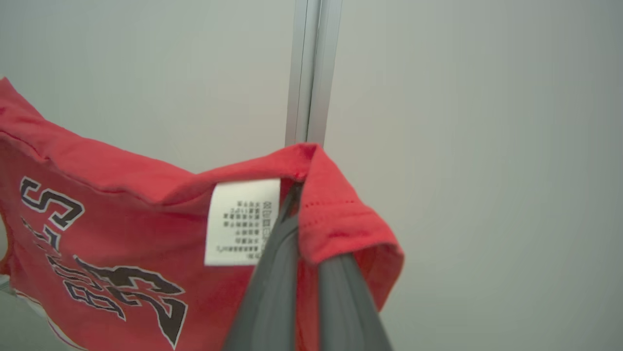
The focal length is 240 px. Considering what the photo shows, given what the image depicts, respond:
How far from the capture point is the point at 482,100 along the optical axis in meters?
0.324

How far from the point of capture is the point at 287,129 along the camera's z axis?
40.9 centimetres

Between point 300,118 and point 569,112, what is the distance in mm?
376

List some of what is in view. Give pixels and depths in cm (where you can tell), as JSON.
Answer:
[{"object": "red hem", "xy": [341, 219]}, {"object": "care label", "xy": [242, 222]}, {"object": "metal post", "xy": [308, 72], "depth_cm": 37.7}, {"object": "garment", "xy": [121, 204]}]

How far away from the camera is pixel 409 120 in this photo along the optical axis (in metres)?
0.360

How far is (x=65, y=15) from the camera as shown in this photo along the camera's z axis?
44.1 centimetres

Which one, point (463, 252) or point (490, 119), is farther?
point (463, 252)

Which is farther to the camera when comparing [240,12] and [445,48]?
[240,12]

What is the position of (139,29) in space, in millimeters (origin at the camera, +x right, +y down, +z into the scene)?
(-310, -262, 418)

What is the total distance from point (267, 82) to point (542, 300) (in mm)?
602

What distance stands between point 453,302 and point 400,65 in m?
0.421

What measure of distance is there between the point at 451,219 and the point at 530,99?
0.203 meters

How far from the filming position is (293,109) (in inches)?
15.68

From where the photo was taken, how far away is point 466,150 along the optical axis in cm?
35.4

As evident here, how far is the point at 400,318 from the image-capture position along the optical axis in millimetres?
454

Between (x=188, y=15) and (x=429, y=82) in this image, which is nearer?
(x=429, y=82)

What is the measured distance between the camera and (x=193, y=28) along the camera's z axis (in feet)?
1.308

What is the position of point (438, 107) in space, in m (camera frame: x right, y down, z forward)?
(0.189, -0.095, 0.346)
